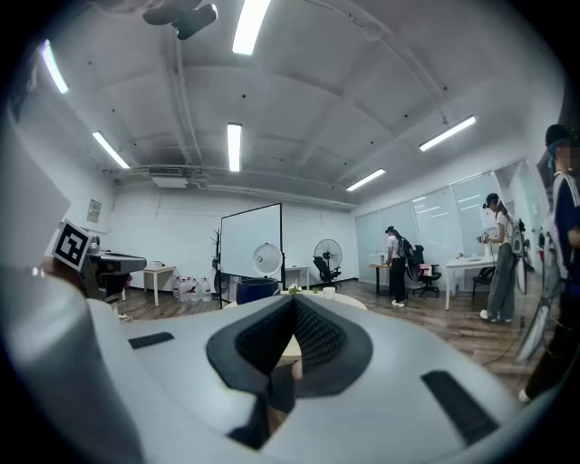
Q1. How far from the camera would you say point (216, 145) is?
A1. Approximately 9.0 feet.

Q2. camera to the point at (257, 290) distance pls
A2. Approximately 2.5 feet.

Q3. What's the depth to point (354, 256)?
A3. Approximately 15.6 feet.

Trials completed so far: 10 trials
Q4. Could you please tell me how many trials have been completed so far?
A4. 10 trials

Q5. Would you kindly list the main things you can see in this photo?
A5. I can see a whiteboard, fans, tables, an office chair, several people, ceiling lights and part of a gripper with a square black-and-white marker.

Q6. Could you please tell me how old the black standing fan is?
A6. I'm sorry, but the fan's age can't be determined from the photo.

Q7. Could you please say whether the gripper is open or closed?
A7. The gripper's jaws appear to be open, with a gap between them.

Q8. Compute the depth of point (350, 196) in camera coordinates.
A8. Approximately 16.4 feet.

